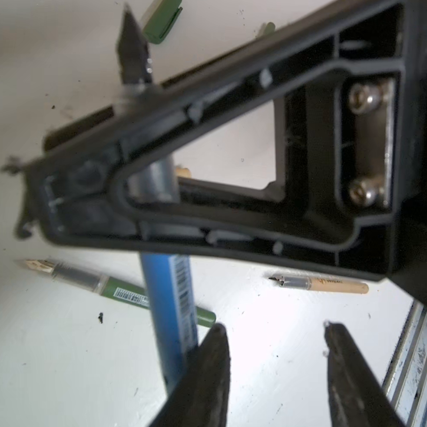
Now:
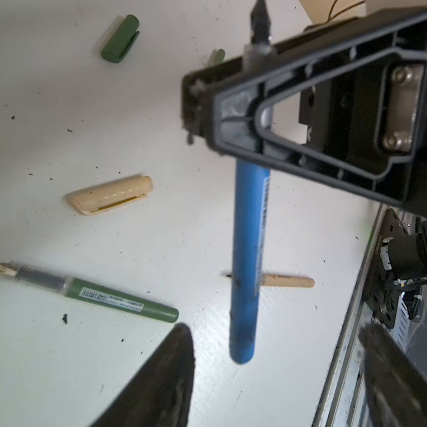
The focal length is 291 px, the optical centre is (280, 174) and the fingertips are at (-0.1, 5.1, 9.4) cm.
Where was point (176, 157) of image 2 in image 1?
[218, 147]
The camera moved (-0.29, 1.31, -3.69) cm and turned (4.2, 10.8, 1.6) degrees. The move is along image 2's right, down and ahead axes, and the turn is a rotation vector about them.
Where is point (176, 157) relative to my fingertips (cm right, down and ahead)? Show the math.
In image 1: (218, 147)
Lens distortion: small
Without the rotation = (218, 147) rotated by (-4.2, -10.8, -1.6) degrees = (157, 170)
Disparity in x = 157 - 176 = -19 px
Pixels from centre = 157 - 280 = -123 px
Depth = (focal length * move right - pixels from centre * move ahead) / disparity = (291 * (-0.29) - (-123) * (-3.69)) / (-19) = (-84.39 - 453.87) / (-19) = -538.26 / (-19) = 28.3 cm
Right of the camera ~ -10.1 cm
Down from the camera ~ -1.5 cm
From the fingertips = (right, down, depth) - fingertips = (-10.1, -1.5, 28.3) - (-0.1, 5.1, 9.4) = (-10.0, -6.6, 18.9) cm
Between the fingers? no
